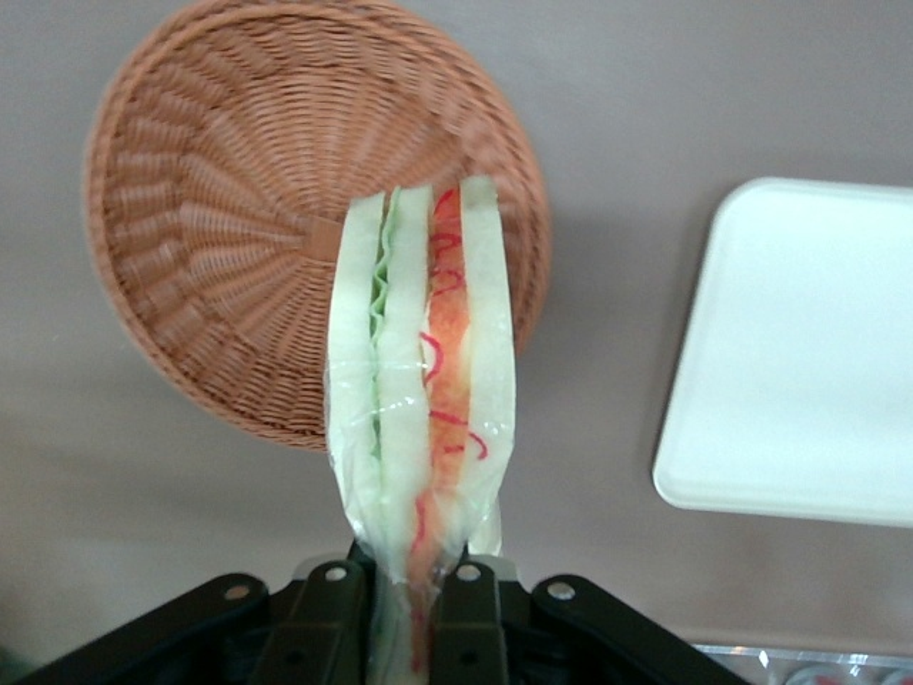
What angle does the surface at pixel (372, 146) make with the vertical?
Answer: about 90°
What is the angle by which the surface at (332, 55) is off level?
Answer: about 62°
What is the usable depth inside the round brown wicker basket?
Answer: about 5 centimetres
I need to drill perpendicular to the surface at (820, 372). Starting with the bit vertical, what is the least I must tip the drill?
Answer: about 0°
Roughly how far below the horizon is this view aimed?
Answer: about 68°
